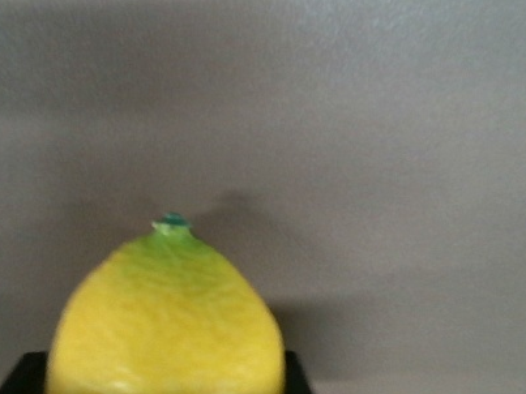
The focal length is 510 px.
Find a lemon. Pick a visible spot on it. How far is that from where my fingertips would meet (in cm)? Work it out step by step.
Where the fingertips would meet: pixel (160, 368), depth ~ 16.4 cm
Lemon: pixel (166, 378), depth ~ 11.1 cm
Forward = object depth - fingertip depth = 11.1 - 16.4 = -5.3 cm
Right of the fingertips ~ 0.5 cm
Down from the fingertips ~ -1.7 cm
Straight-line distance = sqrt(forward**2 + right**2 + down**2) = sqrt((-5.3)**2 + 0.5**2 + (-1.7)**2) = 5.6 cm
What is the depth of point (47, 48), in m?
0.14
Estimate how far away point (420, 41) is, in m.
0.14
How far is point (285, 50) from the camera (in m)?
0.14
